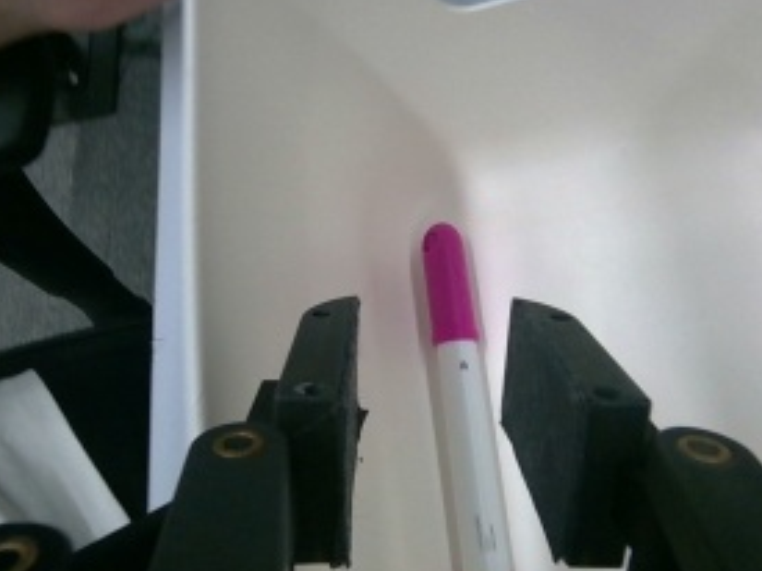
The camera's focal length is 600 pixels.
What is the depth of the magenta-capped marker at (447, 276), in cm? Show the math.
Real size ≈ 4.3 cm
Edges: (441, 224), (456, 340)
Size in pixels = √((456 − 441)² + (340 − 224)²) = 117 px
Distance = focal length × real size / size in pixels = 600 × 4.3 / 117 = 22.1 cm
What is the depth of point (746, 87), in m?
0.201
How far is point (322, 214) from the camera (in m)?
0.162
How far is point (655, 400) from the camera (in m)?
0.201
